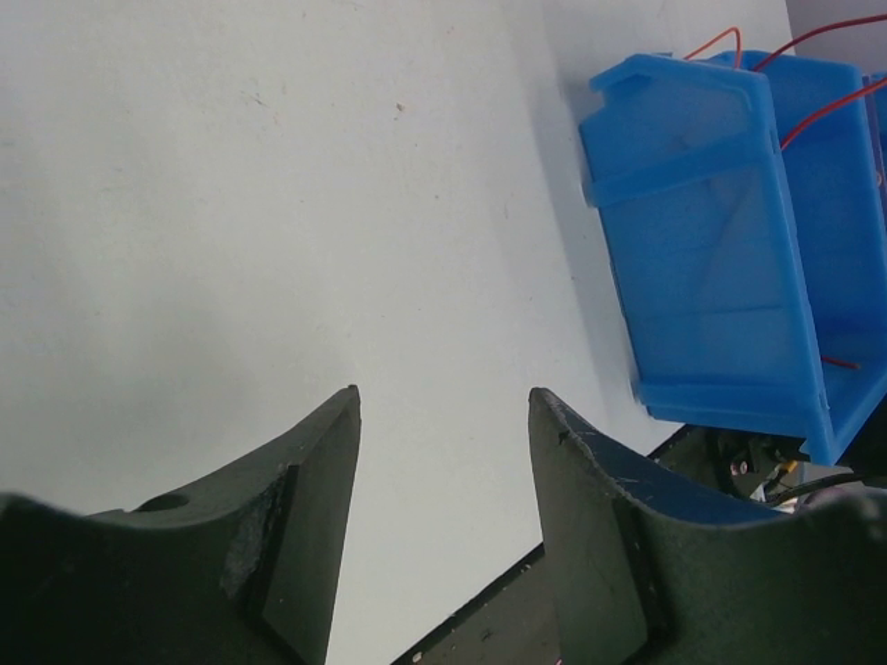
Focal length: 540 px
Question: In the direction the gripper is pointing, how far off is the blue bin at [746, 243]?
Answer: About 14cm

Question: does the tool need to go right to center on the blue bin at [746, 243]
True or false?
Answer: True

